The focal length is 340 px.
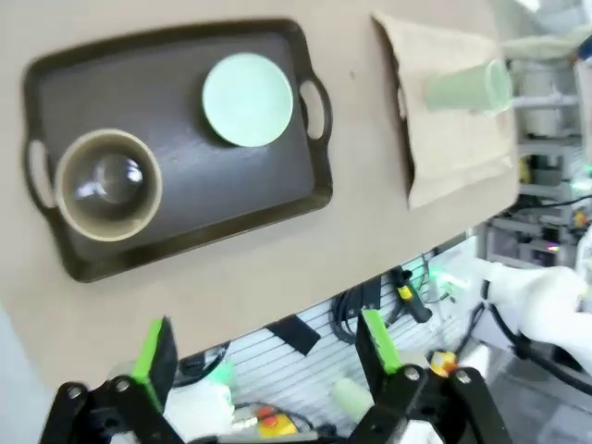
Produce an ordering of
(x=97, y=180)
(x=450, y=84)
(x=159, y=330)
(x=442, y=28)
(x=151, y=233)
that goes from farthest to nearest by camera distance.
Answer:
(x=442, y=28) → (x=450, y=84) → (x=151, y=233) → (x=97, y=180) → (x=159, y=330)

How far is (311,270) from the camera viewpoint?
0.532 m

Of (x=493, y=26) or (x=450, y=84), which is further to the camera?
(x=493, y=26)

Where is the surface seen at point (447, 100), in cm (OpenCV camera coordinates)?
(28.7, -23.4, 53.4)

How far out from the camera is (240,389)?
670 mm

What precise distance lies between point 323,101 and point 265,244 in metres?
0.224

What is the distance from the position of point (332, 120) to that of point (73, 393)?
17.95 inches

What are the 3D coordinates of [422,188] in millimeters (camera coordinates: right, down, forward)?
(259, -79, 617)

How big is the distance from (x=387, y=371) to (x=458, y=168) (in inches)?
25.87

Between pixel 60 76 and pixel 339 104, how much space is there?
410mm

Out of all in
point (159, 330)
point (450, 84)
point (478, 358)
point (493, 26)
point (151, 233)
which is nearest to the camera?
point (159, 330)

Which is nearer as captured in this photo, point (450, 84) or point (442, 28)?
point (450, 84)

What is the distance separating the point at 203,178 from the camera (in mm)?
427

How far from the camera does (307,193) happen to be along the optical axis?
0.502m

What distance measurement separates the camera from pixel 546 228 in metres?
1.766

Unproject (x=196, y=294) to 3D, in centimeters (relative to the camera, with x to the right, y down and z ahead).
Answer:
(-13.0, 9.2, 45.2)

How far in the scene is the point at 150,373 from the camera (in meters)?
0.102

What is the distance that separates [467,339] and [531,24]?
3558mm

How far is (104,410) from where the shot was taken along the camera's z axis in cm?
8.3

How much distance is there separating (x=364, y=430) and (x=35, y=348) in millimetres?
476

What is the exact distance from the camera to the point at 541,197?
6.155 ft

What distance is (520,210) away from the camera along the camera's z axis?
201.6cm
